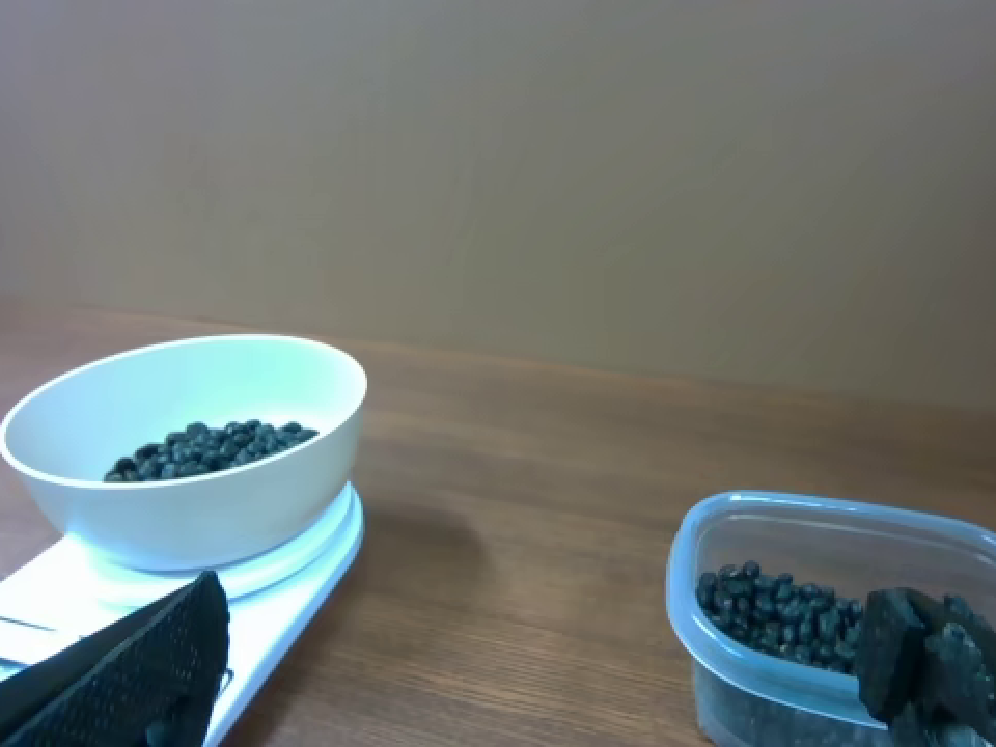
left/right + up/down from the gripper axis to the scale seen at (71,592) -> 9.2 inches to the left and 6.3 inches down
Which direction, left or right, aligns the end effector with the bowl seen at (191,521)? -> left
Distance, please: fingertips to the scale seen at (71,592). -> 13.1 inches
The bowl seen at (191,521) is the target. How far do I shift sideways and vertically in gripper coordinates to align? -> 6.2 inches to the left and 4.2 inches down
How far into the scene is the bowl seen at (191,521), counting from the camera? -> 11.3 inches
